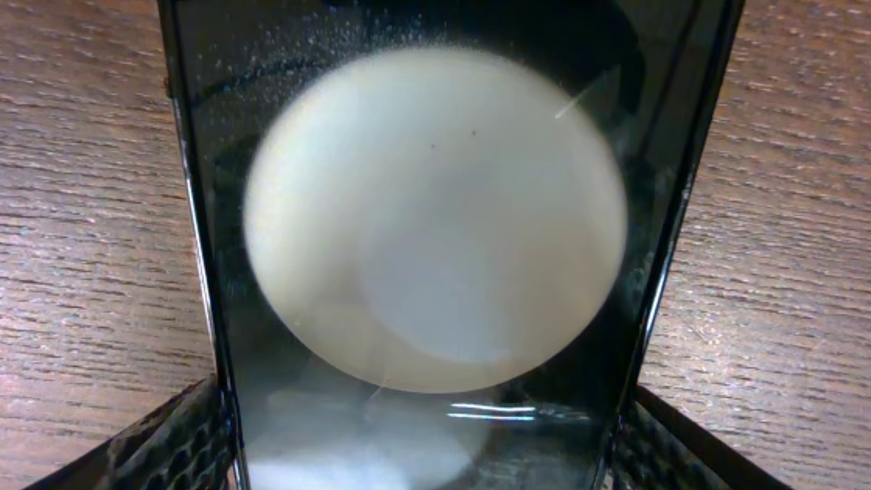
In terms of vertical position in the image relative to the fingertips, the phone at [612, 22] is further up.
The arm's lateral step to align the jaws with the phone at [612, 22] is 0.024 metres to the right.
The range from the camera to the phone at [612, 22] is 0.064 metres.
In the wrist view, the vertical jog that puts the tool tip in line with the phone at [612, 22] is 0.068 metres up.
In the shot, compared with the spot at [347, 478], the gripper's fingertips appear higher.
